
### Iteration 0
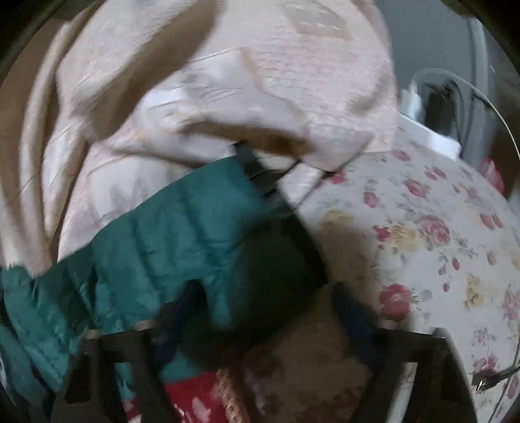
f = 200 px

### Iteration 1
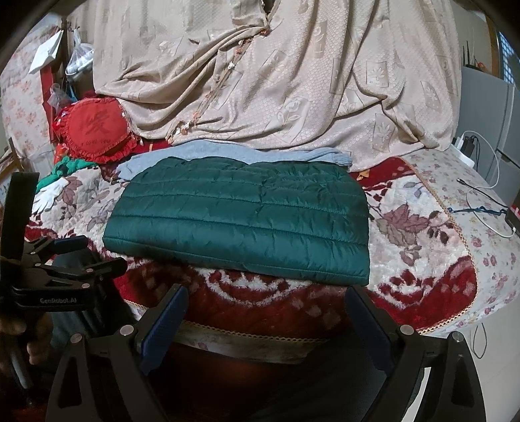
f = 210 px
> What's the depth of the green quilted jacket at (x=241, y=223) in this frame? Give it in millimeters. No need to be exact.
293
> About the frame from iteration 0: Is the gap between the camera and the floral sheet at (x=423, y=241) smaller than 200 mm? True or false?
true
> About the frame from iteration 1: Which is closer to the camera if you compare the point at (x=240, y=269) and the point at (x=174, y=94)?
point at (x=240, y=269)
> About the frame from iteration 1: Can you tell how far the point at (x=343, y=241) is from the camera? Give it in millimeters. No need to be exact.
263
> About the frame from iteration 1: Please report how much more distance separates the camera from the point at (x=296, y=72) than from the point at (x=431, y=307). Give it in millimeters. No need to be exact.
382
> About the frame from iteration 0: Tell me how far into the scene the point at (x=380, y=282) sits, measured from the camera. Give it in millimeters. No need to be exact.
129
